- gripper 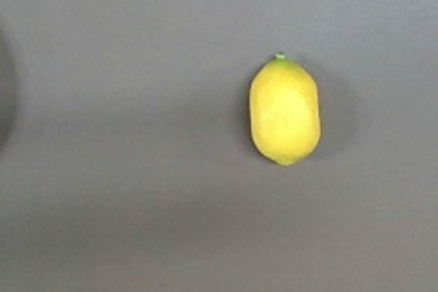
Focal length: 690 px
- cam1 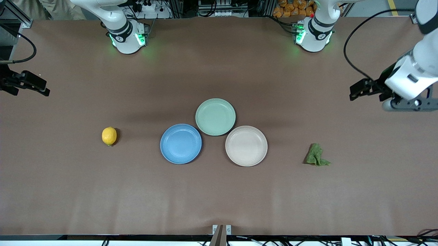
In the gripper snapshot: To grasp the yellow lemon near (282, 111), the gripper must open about 2.4 in.
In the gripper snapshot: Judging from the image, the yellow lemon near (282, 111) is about 3.6 in long.
